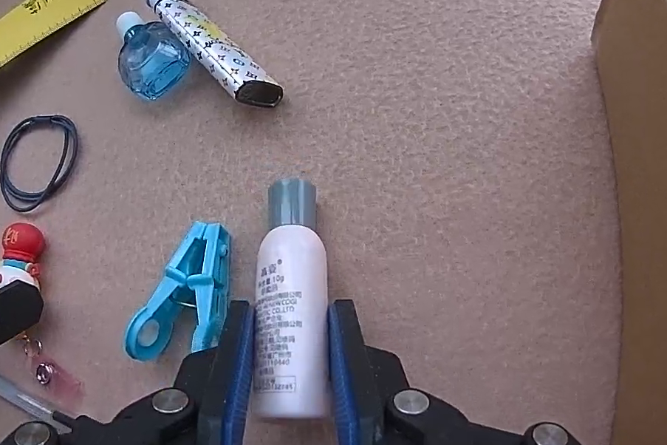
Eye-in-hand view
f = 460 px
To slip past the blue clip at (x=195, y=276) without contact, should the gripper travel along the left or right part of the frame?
right
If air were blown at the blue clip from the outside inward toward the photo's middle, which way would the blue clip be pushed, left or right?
right
